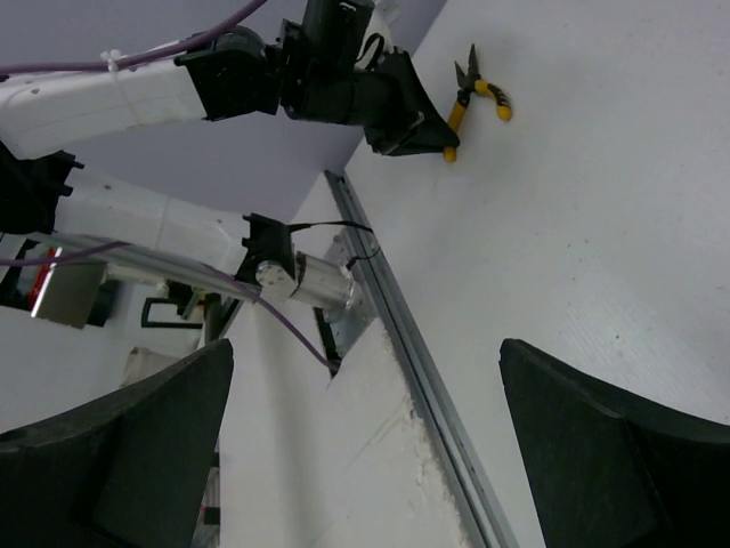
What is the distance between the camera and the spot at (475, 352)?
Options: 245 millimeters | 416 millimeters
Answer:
416 millimeters
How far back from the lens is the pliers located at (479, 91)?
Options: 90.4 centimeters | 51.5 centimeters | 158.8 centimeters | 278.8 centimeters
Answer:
51.5 centimeters
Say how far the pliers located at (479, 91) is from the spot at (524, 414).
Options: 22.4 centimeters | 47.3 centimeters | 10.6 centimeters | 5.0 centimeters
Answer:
47.3 centimeters
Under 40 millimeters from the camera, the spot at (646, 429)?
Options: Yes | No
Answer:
No
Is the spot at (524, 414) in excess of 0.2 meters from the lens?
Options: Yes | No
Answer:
No
